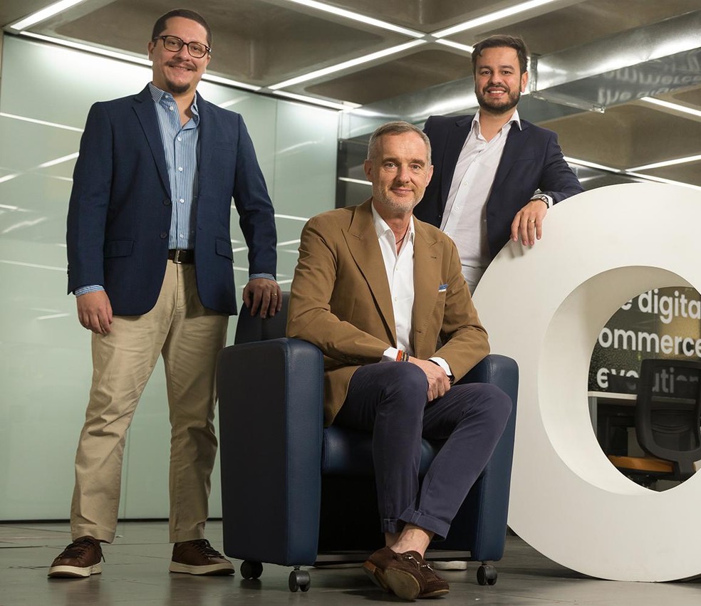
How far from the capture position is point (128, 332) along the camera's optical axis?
2961 mm

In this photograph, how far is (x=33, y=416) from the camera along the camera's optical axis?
5773 millimetres

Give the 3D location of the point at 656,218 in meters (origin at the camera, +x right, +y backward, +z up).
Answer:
(0.95, -3.14, 0.26)

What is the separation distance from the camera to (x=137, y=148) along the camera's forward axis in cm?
303

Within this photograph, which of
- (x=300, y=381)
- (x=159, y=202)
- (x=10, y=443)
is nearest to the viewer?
(x=300, y=381)

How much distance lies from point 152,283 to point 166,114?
1.82ft

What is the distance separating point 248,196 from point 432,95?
3495mm

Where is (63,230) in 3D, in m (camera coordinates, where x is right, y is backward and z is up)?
(-1.68, -5.95, 0.43)

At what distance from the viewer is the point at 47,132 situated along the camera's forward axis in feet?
19.4

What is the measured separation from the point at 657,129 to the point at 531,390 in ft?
11.0

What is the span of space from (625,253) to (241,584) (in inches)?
60.6

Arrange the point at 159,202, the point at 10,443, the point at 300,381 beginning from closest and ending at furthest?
the point at 300,381
the point at 159,202
the point at 10,443

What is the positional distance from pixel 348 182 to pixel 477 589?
4608mm

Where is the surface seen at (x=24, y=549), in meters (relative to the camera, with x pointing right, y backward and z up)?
(-1.25, -3.88, -0.94)

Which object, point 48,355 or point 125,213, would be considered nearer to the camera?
point 125,213

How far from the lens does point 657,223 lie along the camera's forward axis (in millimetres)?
3137

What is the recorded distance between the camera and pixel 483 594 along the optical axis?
2564 millimetres

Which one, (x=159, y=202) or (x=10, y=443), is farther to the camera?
(x=10, y=443)

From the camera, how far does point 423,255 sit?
116 inches

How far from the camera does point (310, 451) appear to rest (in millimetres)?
2559

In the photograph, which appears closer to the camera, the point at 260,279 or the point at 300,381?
the point at 300,381

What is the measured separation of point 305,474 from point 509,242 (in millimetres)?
1234

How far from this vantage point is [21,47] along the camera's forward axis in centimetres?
581
